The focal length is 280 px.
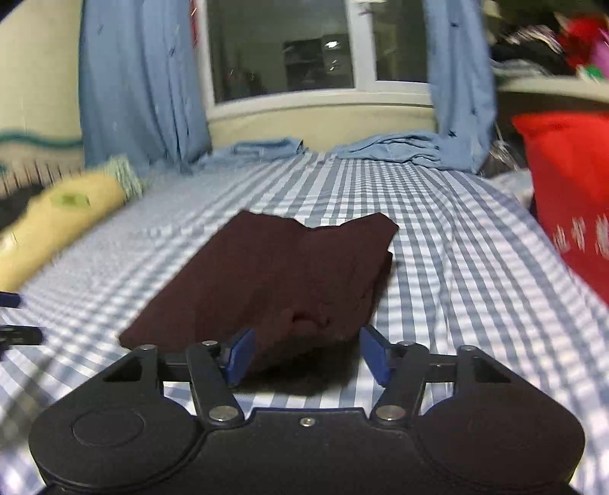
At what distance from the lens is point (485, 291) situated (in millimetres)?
344

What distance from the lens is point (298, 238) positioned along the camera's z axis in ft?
1.539

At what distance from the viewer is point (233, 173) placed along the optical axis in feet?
3.550

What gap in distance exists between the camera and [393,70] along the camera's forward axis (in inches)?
44.57

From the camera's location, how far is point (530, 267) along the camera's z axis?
0.368 meters

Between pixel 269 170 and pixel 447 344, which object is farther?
pixel 269 170

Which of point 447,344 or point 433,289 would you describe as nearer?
point 447,344

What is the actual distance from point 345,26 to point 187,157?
106.1 centimetres

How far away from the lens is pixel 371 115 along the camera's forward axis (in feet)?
3.951

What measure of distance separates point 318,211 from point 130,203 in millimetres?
807

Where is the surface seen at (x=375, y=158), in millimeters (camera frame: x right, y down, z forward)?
(267, -418, 1073)

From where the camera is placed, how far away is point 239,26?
1.130 m

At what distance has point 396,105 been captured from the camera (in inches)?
45.43

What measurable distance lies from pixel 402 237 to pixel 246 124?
1144 millimetres

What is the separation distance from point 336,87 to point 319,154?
16.07 inches

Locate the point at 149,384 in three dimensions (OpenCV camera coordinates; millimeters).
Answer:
(-43, 32, 62)

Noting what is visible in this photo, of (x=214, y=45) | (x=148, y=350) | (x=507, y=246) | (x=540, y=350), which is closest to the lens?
(x=148, y=350)

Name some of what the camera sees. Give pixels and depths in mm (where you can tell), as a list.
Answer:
- dark brown garment [289, 274]
- blue-and-white checked bed sheet [449, 244]: 454 mm
